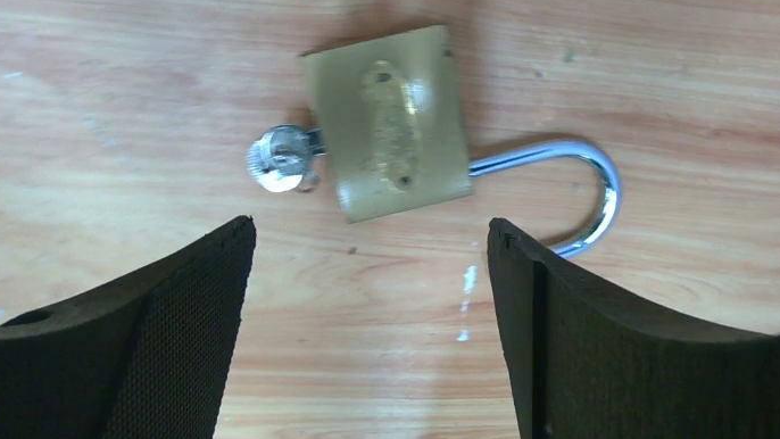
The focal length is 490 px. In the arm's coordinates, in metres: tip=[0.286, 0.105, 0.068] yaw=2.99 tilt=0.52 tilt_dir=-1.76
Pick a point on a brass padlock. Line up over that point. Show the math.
Brass padlock: at (383, 83)
Where the gripper would land: (373, 187)
Offset right in the image ≈ 0.004 m
Offset up in the image ≈ 0.038 m
Image right, in the arm's axes = (cos(yaw), sin(yaw)) = (cos(2.99), sin(2.99)) = (-0.989, 0.151)
Image up, in the arm's axes = (-sin(yaw), cos(yaw)) = (-0.151, -0.989)
Move = offset right × image right + offset up × image up = 0.004 × (-0.989, 0.151) + 0.038 × (-0.151, -0.989) = (-0.010, -0.037) m
Target = tip + move = (0.286, 0.105) + (-0.010, -0.037) = (0.276, 0.068) m
Distance to move = √((-0.010)² + (-0.037)²) = 0.038 m
Lined up before the move (within 0.02 m)? 0.038 ≥ 0.02, so no
